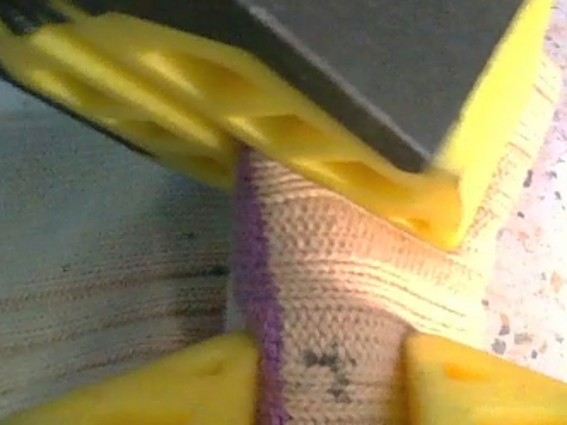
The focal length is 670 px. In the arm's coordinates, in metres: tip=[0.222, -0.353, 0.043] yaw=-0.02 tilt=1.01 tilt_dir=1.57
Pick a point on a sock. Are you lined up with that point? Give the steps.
Sock: pixel (333, 284)
Where the gripper would land if lowered straight down: (333, 372)
Gap right in the image ≈ 0.001 m
Gap up in the image ≈ 0.007 m
Image right, in the arm's axes = (cos(yaw), sin(yaw)) = (cos(-0.02), sin(-0.02)) = (1.000, -0.020)
Image up, in the arm's axes = (-sin(yaw), cos(yaw)) = (0.020, 1.000)
Move = gap right * image right + gap up * image up = 0.001 * (1.000, -0.020) + 0.007 * (0.020, 1.000) = (0.001, 0.007) m
New position = tip + move = (0.222, -0.353) + (0.001, 0.007) = (0.223, -0.346) m
Length of the move = sqrt(0.001^2 + 0.007^2) = 0.007 m
Lined up (within 0.02 m)? 0.007 < 0.02, so yes
